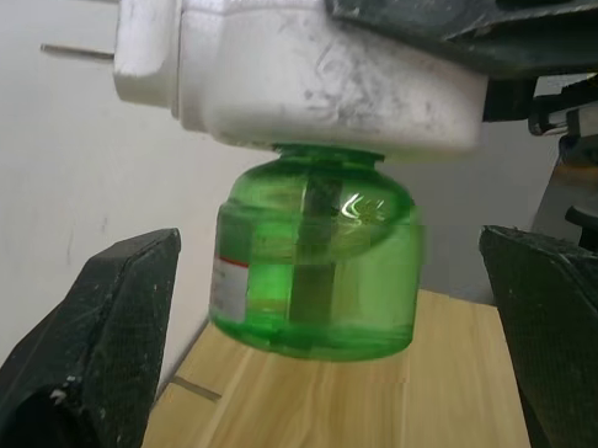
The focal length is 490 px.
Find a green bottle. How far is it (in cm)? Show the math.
Pixel: (320, 236)
Edges: (217, 243), (420, 262)
Size in the image = √((420 - 217)² + (262 - 243)²) = 204 px
Actual size ≈ 3.8 cm
Depth = focal length · actual size / size in the image = 490 · 3.8 / 204 = 9.1 cm
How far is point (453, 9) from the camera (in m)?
0.067
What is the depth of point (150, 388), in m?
0.081
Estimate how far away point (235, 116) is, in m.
0.075
